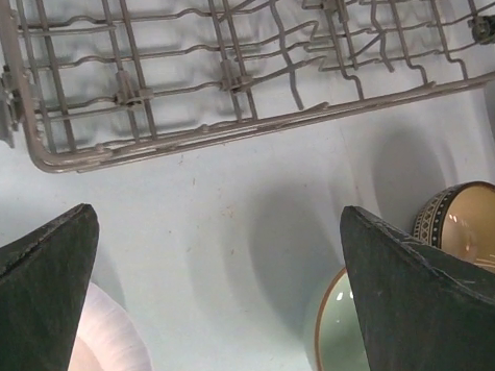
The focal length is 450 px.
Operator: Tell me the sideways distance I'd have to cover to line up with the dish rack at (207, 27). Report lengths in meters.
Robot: left: 0.008m
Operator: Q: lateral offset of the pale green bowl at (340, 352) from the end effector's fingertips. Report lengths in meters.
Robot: right: 0.097m
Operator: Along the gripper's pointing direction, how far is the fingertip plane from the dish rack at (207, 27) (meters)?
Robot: roughly 0.230m
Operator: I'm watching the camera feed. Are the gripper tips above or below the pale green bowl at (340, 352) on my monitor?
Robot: above
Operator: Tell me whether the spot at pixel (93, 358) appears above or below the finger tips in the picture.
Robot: below
